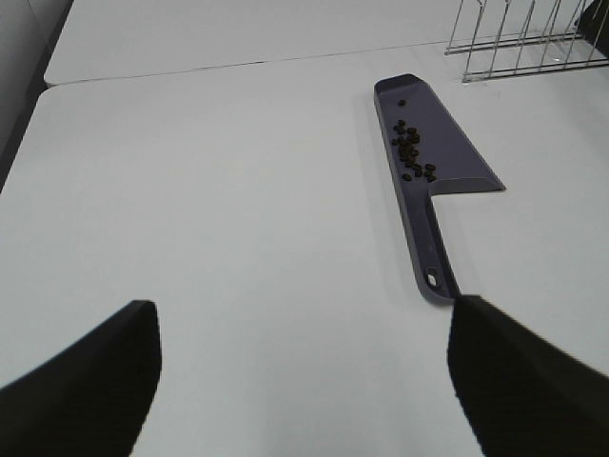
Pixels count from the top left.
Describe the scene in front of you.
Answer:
A dark grey scoop shaped like a dustpan lies on a wide white surface, with a cluster of small dark bean-like pieces on it. Part of a wire rack shows at the top right, beside something black at the edge. Two dark, blurred shapes, likely the gripper's fingers, come in from the bottom corners.
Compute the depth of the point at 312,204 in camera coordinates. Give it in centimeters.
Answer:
roughly 49.3 cm
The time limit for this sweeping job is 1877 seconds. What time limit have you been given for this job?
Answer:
1877 seconds
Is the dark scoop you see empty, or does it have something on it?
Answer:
It has small dark pieces on it
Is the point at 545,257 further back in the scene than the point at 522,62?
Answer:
no
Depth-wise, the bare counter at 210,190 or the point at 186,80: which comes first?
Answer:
the bare counter at 210,190
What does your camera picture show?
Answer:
It shows a dark dustpan-like scoop holding small dark pieces on a mostly empty white surface, with part of a wire rack at the top right.
